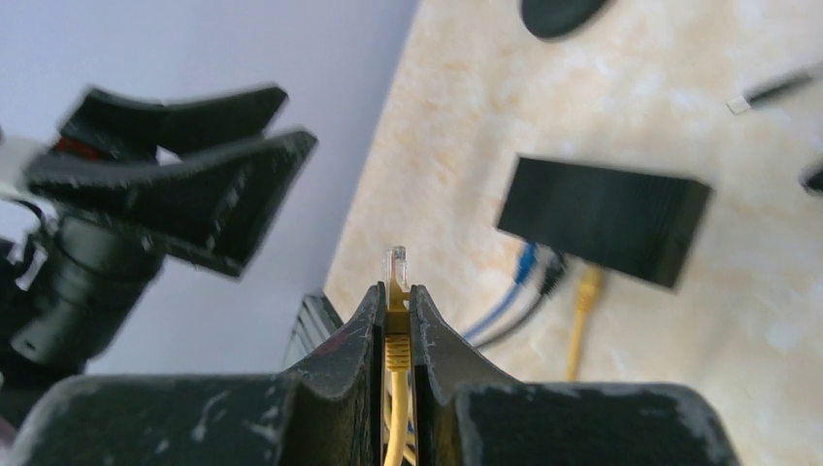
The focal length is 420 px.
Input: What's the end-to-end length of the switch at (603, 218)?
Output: 13.6cm.
